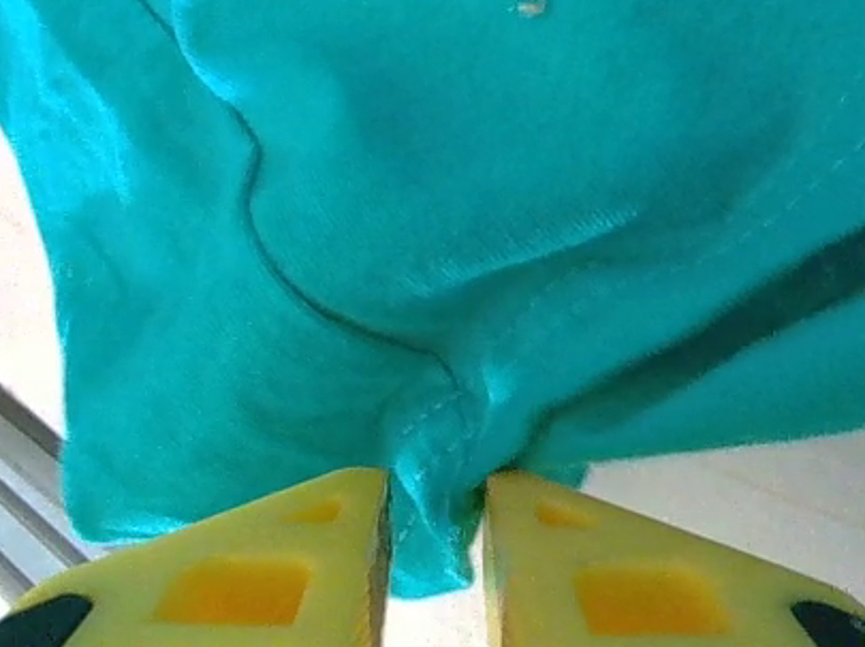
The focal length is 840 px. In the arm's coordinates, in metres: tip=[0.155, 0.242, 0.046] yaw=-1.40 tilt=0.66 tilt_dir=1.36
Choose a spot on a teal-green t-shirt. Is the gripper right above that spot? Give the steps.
Teal-green t-shirt: at (385, 203)
Spot straight below the gripper: (518, 445)
Gap right in the image ≈ -0.020 m
Gap up in the image ≈ 0.030 m
Image right, in the arm's axes = (cos(yaw), sin(yaw)) = (cos(-1.40), sin(-1.40)) = (0.170, -0.985)
Image up, in the arm's axes = (-sin(yaw), cos(yaw)) = (0.985, 0.170)
Move = gap right * image right + gap up * image up = -0.020 * (0.170, -0.985) + 0.030 * (0.985, 0.170) = (0.026, 0.025) m
Goal = tip + move = (0.155, 0.242) + (0.026, 0.025) = (0.181, 0.267) m
Length of the move = sqrt(0.026^2 + 0.025^2) = 0.036 m
Lined up (within 0.02 m)? 0.036 >= 0.02, so no
